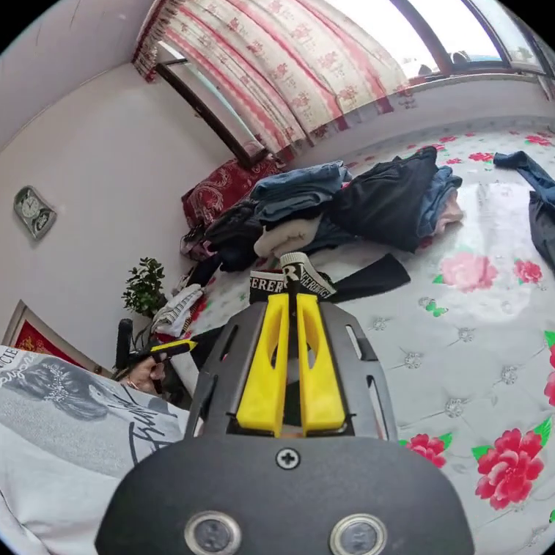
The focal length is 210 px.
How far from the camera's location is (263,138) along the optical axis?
6.465 ft

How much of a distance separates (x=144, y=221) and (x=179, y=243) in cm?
46.2

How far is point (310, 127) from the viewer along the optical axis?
68.89 inches

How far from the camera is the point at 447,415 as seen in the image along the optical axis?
249 mm

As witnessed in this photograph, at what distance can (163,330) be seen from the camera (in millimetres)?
1236

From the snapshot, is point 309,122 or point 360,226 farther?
point 309,122

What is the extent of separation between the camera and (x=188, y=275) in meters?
2.06

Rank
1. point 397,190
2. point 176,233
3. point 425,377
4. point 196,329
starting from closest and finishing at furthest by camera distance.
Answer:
point 425,377, point 397,190, point 196,329, point 176,233

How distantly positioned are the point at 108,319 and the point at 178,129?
91.32 inches

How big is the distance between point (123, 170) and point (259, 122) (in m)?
1.52

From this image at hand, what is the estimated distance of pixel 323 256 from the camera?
90.1 centimetres

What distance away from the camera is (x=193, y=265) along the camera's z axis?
2.20m

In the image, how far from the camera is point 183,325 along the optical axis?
49.67 inches

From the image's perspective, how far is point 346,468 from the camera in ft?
0.12

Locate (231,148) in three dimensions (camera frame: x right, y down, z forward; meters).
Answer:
(-0.475, -1.346, 1.897)

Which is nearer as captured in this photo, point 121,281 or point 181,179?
point 121,281

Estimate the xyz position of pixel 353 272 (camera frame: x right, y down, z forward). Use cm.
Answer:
(27.0, -2.2, 70.9)

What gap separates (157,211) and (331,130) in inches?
76.70

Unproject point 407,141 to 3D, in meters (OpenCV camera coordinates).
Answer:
(1.096, -1.197, 1.356)

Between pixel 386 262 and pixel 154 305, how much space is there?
1.59 metres

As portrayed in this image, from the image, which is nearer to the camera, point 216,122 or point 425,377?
point 425,377

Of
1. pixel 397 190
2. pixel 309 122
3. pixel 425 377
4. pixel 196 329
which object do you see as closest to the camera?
pixel 425 377

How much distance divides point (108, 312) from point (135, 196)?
3.991ft
